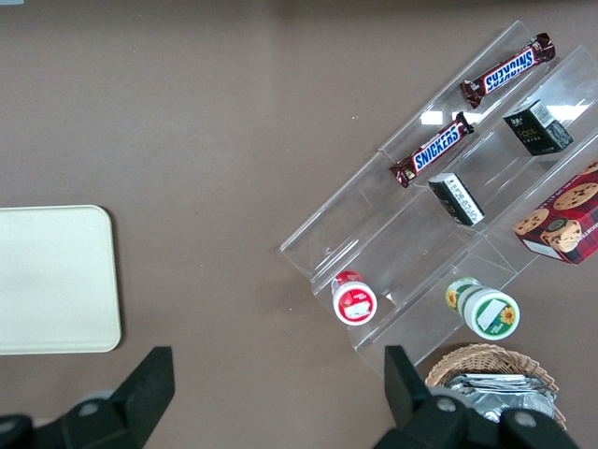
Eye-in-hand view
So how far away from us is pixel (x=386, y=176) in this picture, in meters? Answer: Looks like 0.61 meters.
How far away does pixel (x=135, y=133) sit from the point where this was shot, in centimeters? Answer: The depth is 61 centimeters.
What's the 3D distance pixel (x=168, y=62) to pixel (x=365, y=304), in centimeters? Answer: Looks like 48 centimeters.
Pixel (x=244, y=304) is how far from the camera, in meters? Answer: It's roughly 0.63 meters from the lens.
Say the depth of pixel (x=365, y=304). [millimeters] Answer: It's roughly 427 millimeters from the lens.
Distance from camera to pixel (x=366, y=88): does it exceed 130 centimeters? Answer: No.
